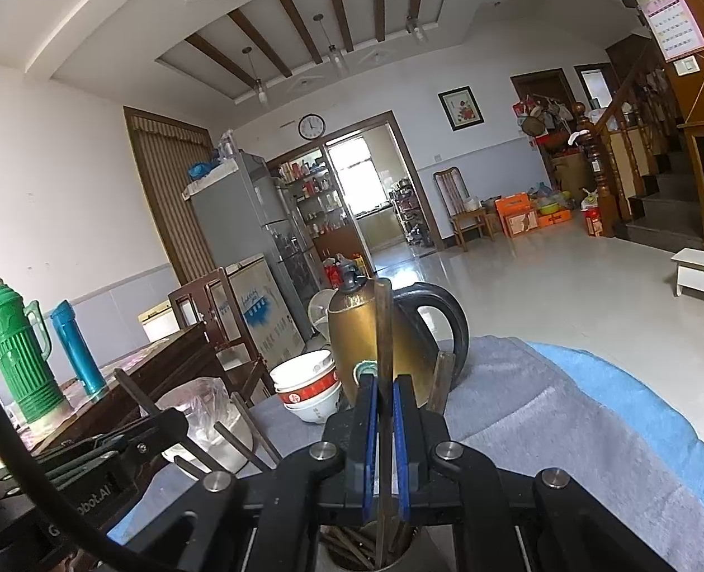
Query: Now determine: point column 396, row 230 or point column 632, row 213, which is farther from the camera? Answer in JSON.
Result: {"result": "point column 396, row 230"}
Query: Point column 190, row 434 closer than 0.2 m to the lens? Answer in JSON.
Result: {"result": false}
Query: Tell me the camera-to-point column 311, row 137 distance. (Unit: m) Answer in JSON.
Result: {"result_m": 4.36}
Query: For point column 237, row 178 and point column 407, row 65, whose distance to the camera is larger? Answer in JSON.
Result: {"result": "point column 407, row 65"}
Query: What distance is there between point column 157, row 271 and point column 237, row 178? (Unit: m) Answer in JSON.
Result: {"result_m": 1.07}
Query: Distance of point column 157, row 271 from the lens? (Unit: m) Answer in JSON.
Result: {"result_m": 2.24}
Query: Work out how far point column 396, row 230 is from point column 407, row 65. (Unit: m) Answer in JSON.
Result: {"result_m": 2.39}
